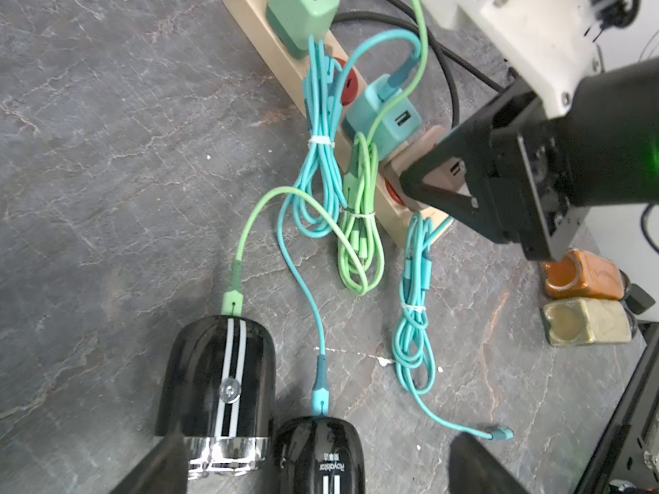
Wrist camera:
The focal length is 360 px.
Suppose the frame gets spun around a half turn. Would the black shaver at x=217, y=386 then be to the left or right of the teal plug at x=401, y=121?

right

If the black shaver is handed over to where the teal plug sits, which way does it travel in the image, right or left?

right

